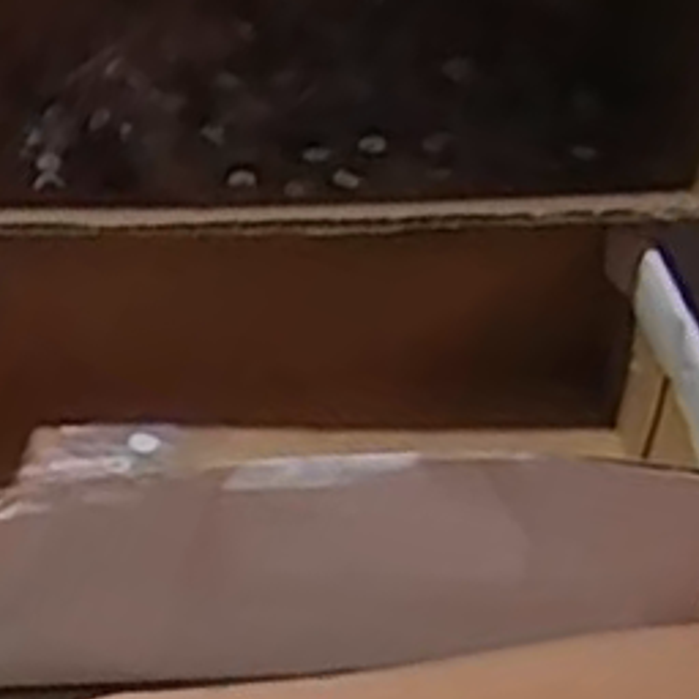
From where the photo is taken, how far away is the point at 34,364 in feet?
1.785

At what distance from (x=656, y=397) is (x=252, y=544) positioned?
149 millimetres

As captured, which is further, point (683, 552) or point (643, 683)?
point (683, 552)

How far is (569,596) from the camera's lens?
0.453 metres

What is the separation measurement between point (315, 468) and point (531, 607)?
0.074 m

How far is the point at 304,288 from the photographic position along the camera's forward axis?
0.550 m

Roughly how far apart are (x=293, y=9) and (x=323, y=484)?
11.38 inches

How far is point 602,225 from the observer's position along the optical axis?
533 millimetres

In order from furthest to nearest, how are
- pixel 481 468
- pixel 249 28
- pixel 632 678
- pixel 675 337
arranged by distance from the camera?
pixel 249 28 → pixel 675 337 → pixel 481 468 → pixel 632 678

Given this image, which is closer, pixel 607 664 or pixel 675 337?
pixel 607 664

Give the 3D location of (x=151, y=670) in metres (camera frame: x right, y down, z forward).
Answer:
(-0.056, 0.090, 0.454)

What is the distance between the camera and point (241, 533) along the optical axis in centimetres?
44.5

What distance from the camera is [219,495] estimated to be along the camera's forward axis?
440 millimetres

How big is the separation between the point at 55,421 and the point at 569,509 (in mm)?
196

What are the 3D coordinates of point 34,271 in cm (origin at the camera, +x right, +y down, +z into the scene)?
(-10.5, -2.6, 54.2)

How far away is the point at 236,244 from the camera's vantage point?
53.4 centimetres

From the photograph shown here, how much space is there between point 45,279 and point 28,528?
5.33 inches

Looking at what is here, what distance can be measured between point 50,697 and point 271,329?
0.161 m

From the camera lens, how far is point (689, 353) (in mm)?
489

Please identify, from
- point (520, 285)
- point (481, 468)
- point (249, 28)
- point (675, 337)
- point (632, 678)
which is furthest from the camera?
point (249, 28)

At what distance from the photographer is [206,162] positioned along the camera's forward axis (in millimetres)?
618

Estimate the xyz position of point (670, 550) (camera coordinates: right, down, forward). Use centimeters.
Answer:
(8.8, 5.5, 44.6)

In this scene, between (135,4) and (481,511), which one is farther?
(135,4)
